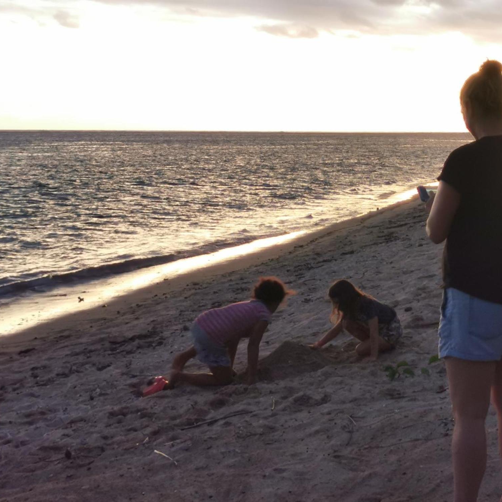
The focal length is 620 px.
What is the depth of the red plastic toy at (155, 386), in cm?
573.8
